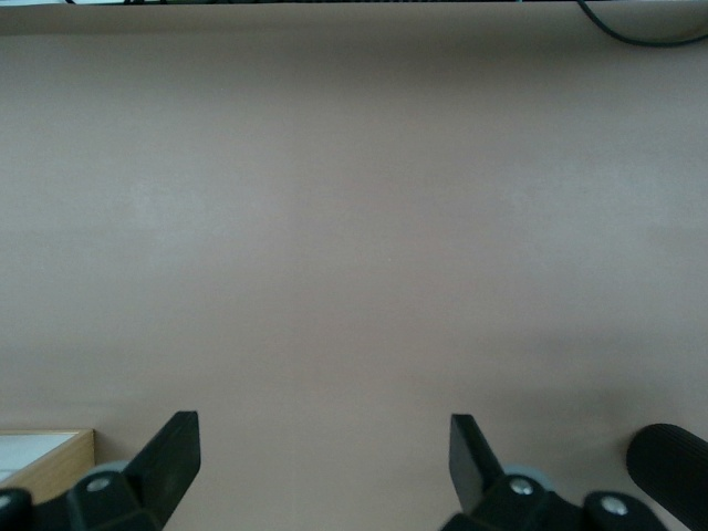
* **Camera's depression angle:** 88 deg
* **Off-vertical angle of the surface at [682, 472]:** 3 deg
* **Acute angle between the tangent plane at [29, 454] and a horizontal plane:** 89 deg
